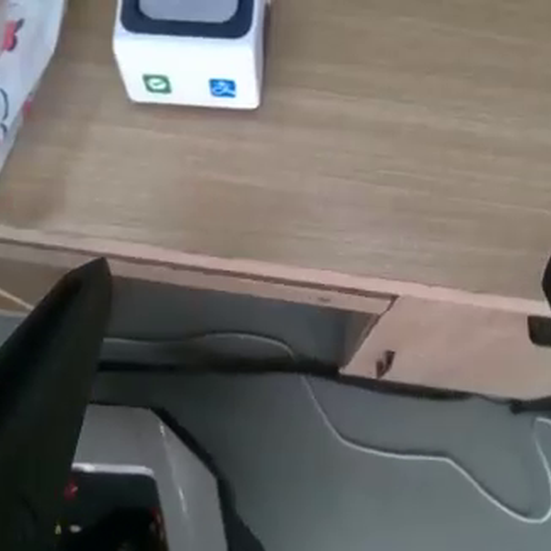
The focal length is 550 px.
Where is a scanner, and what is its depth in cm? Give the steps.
Pixel: (193, 49)
Endpoints: (114, 54), (262, 54)
Size in pixels = 262 - 114 = 148 px
True size: about 9.8 cm
Distance from the camera = focal length * true size / size in pixels = 550 * 9.8 / 148 = 36.4 cm
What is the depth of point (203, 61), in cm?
36.1
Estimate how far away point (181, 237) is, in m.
0.377
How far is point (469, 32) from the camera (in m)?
0.422
